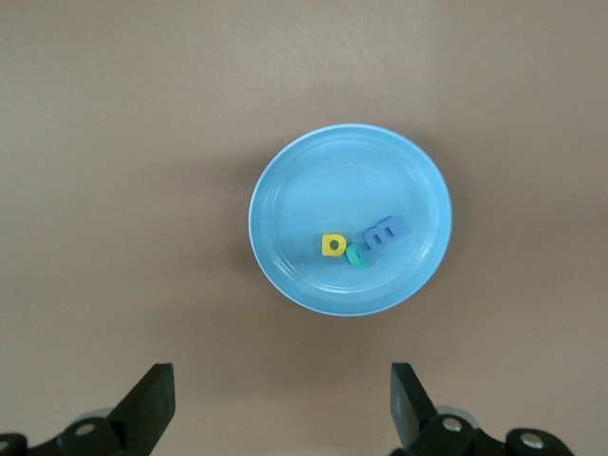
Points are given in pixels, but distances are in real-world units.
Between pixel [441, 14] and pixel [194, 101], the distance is 23.5 centimeters.
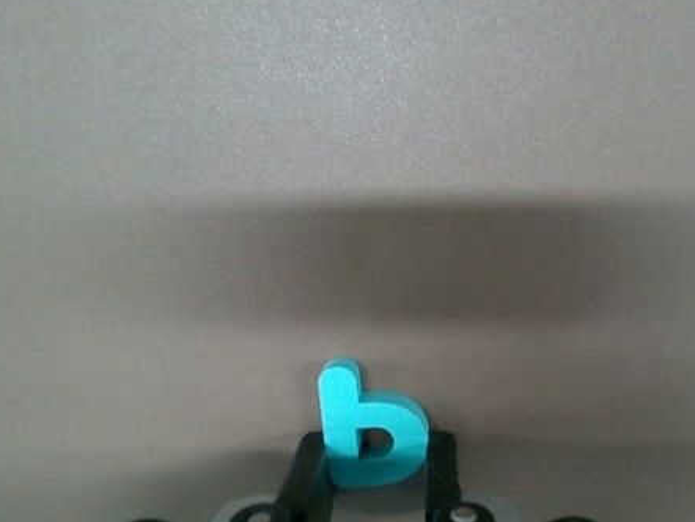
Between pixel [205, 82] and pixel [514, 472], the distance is 12.2 centimeters.
